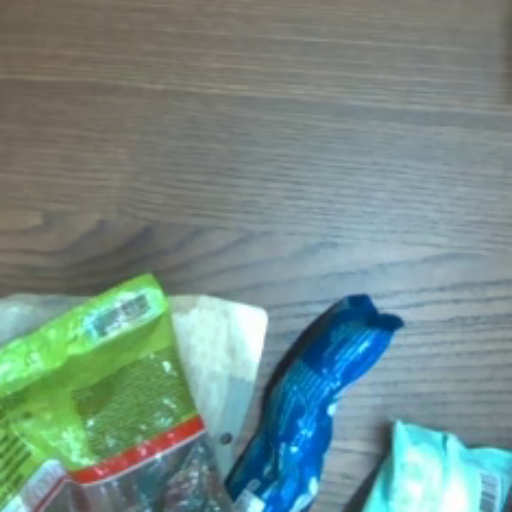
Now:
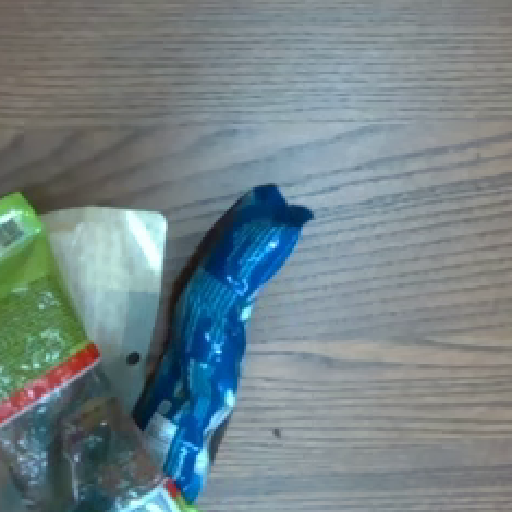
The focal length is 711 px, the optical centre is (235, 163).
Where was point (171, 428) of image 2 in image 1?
[258, 504]
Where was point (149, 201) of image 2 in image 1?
[253, 297]
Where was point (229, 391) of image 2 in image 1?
[314, 478]
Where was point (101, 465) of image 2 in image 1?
out of view
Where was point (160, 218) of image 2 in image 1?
[261, 314]
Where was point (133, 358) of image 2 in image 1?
[226, 438]
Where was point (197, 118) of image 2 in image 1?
[303, 229]
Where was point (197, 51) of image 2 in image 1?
[308, 171]
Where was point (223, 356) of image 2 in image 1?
[312, 443]
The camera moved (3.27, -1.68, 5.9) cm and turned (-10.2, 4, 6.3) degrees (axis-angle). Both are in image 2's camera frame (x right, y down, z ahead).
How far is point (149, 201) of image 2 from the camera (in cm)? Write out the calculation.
Same point in image 1: (253, 297)
Lens distortion: small
Without the rotation = (253, 297) rotated by (10.2, -4, -6.3) degrees = (211, 169)
Disparity in x = 211 - 149 = 62 px
Pixels from centre = 211 - 235 = -24 px
Depth = (focal length * move right - pixels from centre * move ahead) / disparity = (711 * 3.27 - (-24) * 5.9) / 62 = (2324.97 - (-141.6)) / 62 = 2466.57 / 62 = 39.8 cm
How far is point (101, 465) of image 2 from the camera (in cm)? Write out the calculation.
Same point in image 1: out of view, so can't triangulate
Depth: about 32.7 cm
